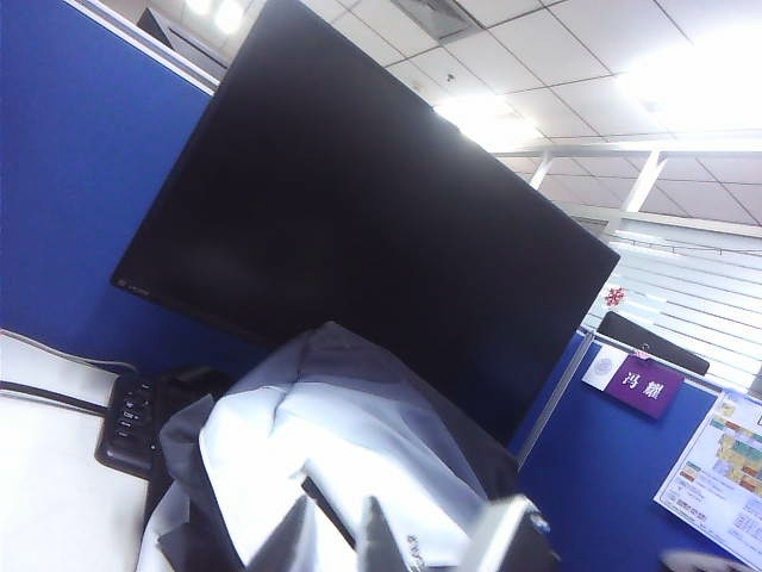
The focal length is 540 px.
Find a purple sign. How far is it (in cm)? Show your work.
Pixel: (641, 384)
Edges: (618, 370), (672, 398)
Apparent size = √((672 − 618)² + (398 − 370)²) = 61 px
True size ≈ 10.7 cm
Depth = focal length × true size ÷ apparent size = 540 × 10.7 ÷ 61 = 94.7 cm
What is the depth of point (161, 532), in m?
0.379
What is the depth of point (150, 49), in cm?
67.1
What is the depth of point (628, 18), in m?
3.116
